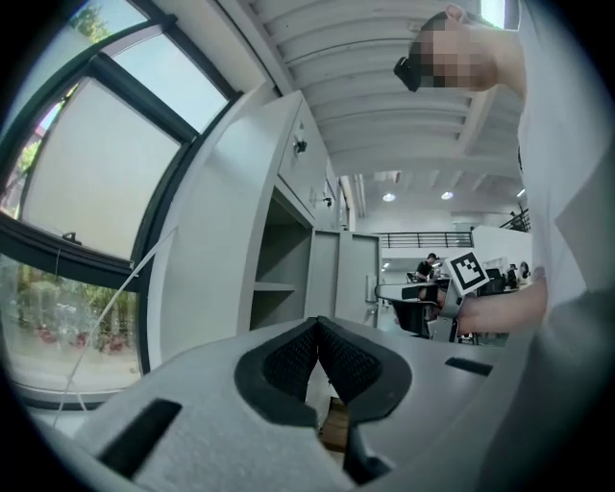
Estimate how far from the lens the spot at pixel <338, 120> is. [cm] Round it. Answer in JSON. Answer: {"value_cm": 135}
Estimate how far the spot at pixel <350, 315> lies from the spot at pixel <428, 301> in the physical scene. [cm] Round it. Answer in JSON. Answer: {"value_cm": 29}
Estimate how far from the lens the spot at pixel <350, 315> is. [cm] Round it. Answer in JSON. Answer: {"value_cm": 45}
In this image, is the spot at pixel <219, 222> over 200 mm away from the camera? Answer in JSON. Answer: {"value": true}
